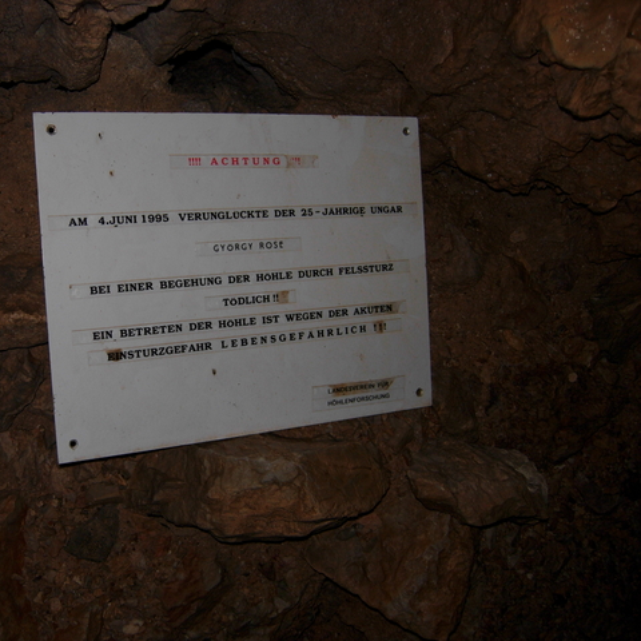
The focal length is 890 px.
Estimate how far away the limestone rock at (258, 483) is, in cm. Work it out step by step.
Edge pixels: (129, 494), (388, 483)
Actual span ≈ 25.6 cm
Span in the image = √((388 − 129)² + (494 − 483)²) = 259 px
Distance = focal length × actual span ÷ span in the image = 890 × 25.6 ÷ 259 = 88.0 cm
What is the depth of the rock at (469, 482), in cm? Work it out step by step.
Edge pixels: (407, 473), (547, 498)
Actual span ≈ 15.8 cm
Span in the image = √((547 − 407)² + (498 − 473)²) = 142 px
Distance = focal length × actual span ÷ span in the image = 890 × 15.8 ÷ 142 = 99.0 cm
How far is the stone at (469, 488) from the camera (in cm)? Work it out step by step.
Edge pixels: (407, 471), (548, 496)
Actual span ≈ 15.9 cm
Span in the image = √((548 − 407)² + (496 − 471)²) = 143 px
Distance = focal length × actual span ÷ span in the image = 890 × 15.9 ÷ 143 = 99.0 cm
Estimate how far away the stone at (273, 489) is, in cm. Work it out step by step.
Edge pixels: (127, 494), (388, 483)
Actual span ≈ 25.7 cm
Span in the image = √((388 − 127)² + (494 − 483)²) = 261 px
Distance = focal length × actual span ÷ span in the image = 890 × 25.7 ÷ 261 = 87.6 cm
